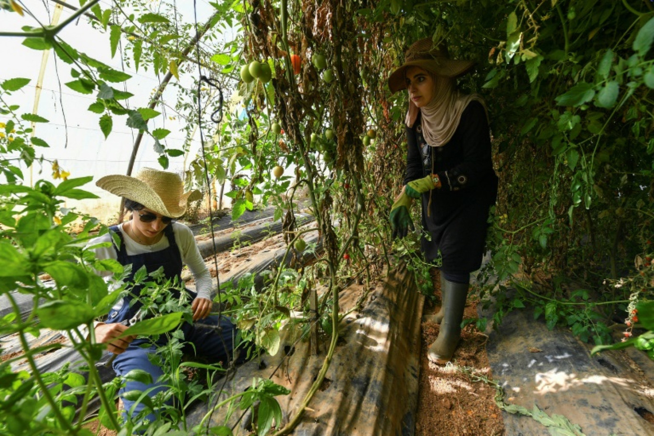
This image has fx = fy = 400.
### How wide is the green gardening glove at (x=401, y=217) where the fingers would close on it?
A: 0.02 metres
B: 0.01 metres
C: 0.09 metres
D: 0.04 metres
C

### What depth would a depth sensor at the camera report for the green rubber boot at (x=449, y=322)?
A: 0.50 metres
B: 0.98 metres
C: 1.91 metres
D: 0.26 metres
C

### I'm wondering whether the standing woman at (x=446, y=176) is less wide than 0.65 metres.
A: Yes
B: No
A

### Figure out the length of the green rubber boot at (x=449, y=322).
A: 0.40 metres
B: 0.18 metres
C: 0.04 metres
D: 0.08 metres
A

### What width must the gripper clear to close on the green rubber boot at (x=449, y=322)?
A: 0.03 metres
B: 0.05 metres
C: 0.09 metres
C

